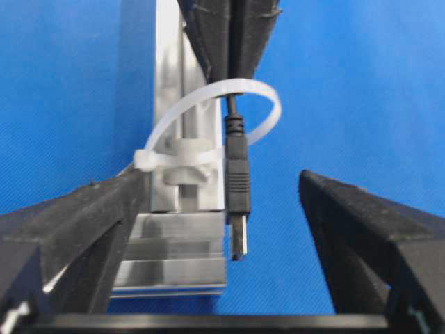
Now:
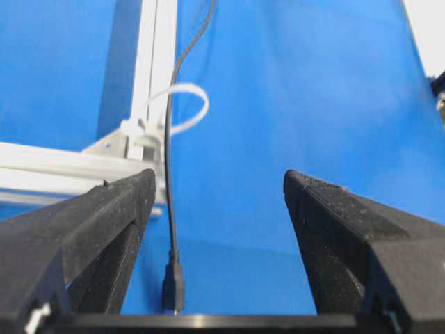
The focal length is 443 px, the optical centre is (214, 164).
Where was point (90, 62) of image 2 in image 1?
[94, 43]
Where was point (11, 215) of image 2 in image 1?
out of view
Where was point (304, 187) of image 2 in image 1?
on the gripper
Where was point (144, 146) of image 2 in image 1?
[180, 183]
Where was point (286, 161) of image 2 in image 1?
[424, 158]
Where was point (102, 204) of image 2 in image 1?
on the gripper
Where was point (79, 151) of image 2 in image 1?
hidden
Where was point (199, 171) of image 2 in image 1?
[280, 200]
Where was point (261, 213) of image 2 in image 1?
hidden
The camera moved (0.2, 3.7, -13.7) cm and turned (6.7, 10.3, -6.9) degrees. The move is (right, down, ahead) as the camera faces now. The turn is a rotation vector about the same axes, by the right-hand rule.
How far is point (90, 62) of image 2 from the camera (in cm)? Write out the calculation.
In image 1: (94, 43)
Lens distortion: small
Without the rotation = (94, 43) rotated by (-6.7, -10.3, 6.9) degrees = (21, 72)
Shift in x = 21 − 90 = -69 px
Pixels from centre = 21 − 214 = -193 px
Depth = (focal length × move right − pixels from centre × move ahead) / shift = (443 × 0.2 − (-193) × (-13.7)) / (-69) = (88.6 − 2644.1) / (-69) = -2555.5 / (-69) = 37.0 cm
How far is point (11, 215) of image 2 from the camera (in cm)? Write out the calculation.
In image 1: out of view, so can't triangulate
Depth by eye ≈ 28.7 cm
